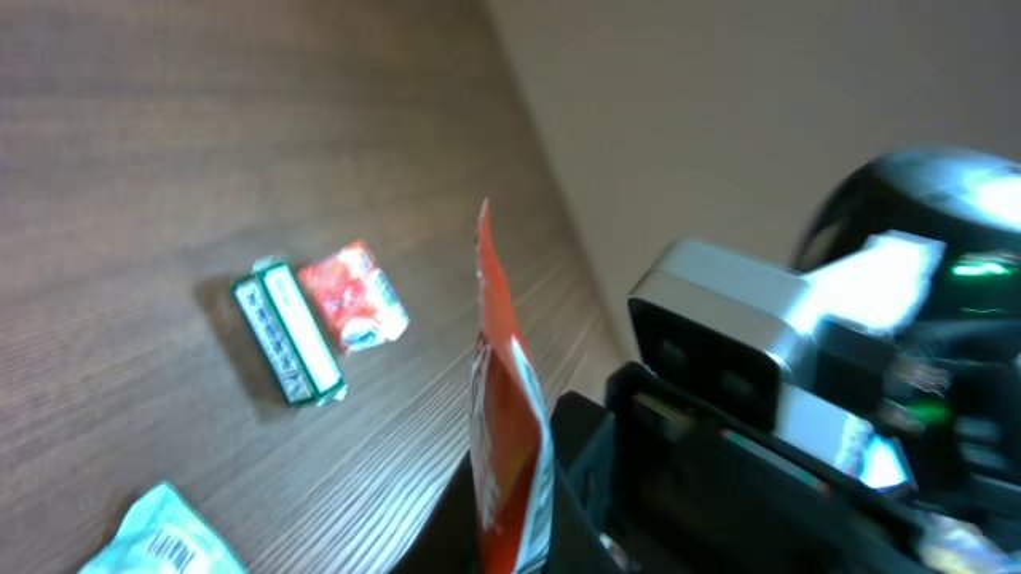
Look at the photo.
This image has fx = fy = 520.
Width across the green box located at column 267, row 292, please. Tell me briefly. 4.0 cm
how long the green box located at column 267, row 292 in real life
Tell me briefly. close to 9.6 cm
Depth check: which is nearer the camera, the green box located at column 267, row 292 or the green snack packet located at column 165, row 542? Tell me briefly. I'd say the green snack packet.
